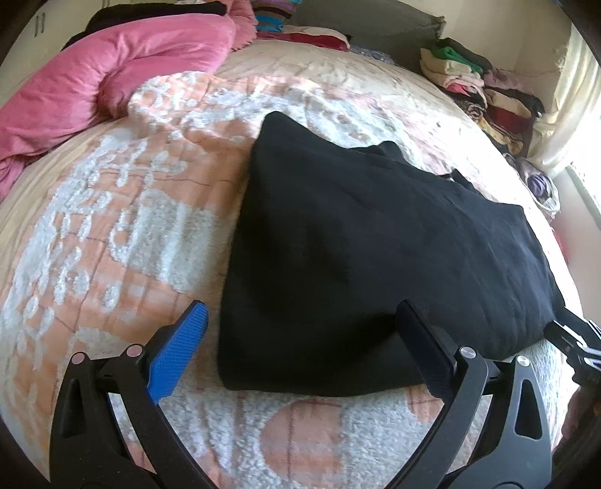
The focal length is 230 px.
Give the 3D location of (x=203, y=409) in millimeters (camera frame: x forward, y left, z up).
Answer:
(91, 52, -90)

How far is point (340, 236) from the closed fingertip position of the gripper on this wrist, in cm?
4.6

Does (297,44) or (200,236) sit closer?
(200,236)

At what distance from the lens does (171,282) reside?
13.0 cm

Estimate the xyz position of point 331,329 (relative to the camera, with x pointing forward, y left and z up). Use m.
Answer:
(0.110, -0.016, -0.045)

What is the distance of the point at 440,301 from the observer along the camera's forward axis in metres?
0.128

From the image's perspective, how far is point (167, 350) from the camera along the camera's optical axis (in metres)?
0.068

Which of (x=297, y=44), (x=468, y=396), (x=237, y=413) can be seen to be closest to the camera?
(x=468, y=396)

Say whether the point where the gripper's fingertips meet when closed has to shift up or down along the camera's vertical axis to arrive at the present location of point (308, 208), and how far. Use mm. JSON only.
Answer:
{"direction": "up", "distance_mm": 55}

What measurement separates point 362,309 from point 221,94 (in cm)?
38.9

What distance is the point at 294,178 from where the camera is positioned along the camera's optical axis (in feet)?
0.536

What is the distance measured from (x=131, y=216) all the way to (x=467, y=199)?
0.363 meters

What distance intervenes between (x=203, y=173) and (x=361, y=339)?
0.178 metres

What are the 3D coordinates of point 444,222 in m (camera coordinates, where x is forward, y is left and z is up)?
(0.186, -0.136, 0.016)

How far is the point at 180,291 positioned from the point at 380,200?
0.163m

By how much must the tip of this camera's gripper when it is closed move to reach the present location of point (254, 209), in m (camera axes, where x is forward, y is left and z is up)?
(0.017, 0.029, 0.054)

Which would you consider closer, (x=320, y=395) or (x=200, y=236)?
(x=320, y=395)

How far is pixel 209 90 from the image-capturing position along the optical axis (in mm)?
319

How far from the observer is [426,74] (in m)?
1.171

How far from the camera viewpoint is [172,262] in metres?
0.138

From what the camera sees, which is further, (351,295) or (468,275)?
(468,275)

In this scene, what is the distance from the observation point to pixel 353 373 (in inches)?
4.03

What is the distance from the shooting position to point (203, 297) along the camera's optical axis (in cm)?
13.1

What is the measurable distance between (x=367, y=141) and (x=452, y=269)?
21.0cm

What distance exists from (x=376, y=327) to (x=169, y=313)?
120 mm

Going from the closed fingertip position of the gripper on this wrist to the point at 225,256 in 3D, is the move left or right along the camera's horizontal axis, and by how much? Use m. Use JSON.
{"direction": "left", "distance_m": 0.050}

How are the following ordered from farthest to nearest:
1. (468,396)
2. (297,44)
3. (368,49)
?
(368,49) > (297,44) > (468,396)
